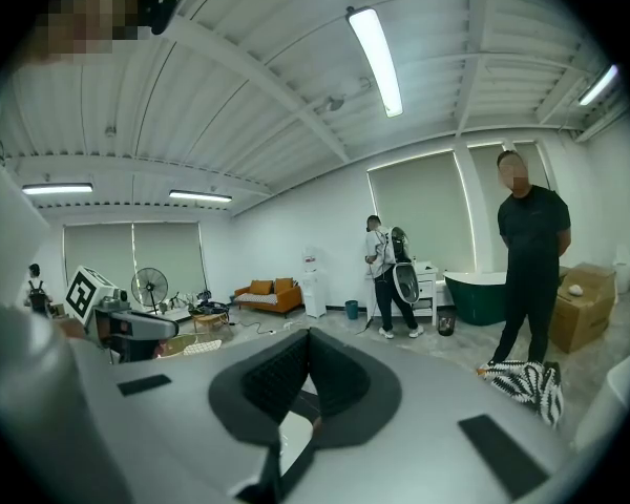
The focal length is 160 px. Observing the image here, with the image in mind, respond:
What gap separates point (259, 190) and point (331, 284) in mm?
2409

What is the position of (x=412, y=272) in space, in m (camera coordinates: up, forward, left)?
(-0.229, 1.633, -1.099)

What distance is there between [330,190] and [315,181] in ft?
1.340

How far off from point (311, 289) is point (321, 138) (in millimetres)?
2362

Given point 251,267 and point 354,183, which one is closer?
point 354,183

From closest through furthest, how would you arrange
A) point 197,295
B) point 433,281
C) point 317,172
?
1. point 433,281
2. point 317,172
3. point 197,295

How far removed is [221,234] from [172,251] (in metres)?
1.429

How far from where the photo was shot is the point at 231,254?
441.2 cm

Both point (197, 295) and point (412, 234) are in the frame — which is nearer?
point (412, 234)

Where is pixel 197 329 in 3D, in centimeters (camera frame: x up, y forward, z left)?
(-152.9, 250.1, 230.6)

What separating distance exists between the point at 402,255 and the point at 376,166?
5.707ft

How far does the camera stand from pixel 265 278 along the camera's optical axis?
3878mm

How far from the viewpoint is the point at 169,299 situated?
2.943 m

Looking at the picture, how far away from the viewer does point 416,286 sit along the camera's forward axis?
158.3cm

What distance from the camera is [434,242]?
216.9 centimetres

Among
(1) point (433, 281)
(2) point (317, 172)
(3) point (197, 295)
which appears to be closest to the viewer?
(1) point (433, 281)

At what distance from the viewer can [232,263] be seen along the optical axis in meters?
4.394

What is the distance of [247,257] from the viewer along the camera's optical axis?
13.712 ft

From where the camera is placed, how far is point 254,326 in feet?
8.608

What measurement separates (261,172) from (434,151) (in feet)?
9.954

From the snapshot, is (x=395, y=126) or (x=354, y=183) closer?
(x=395, y=126)

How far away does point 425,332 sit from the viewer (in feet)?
5.397

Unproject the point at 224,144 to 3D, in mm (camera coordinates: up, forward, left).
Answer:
(1442, 1693, 1198)
